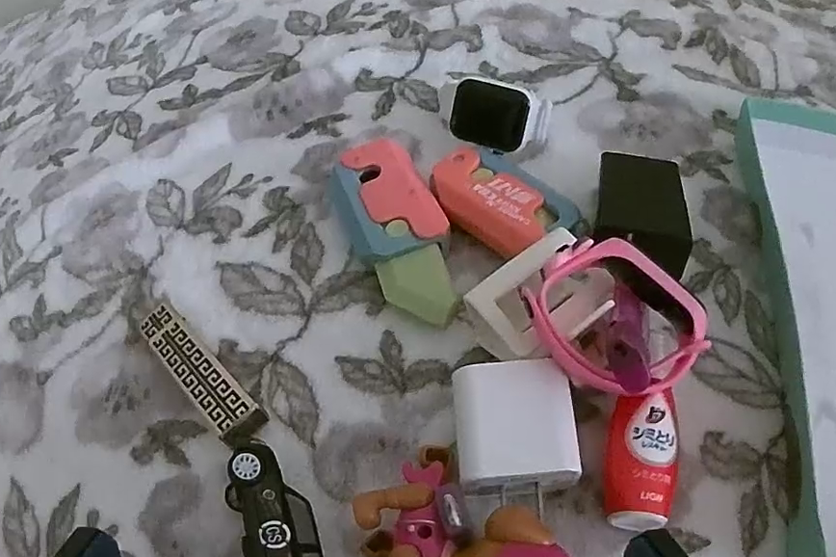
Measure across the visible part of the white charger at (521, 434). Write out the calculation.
Actual size ≈ 4.2 cm
Edges: (455, 439), (576, 430)
Apparent size = √((576 - 455)² + (439 - 430)²) = 121 px
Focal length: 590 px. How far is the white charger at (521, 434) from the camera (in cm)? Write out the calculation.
Depth = focal length × actual size / apparent size = 590 × 4.2 / 121 = 20.5 cm
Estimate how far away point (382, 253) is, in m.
0.250
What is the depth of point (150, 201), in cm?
32.4
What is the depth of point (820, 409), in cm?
19.2
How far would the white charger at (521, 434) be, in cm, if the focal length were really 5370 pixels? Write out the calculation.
Depth = focal length × actual size / apparent size = 5370 × 4.2 / 121 = 186.4 cm
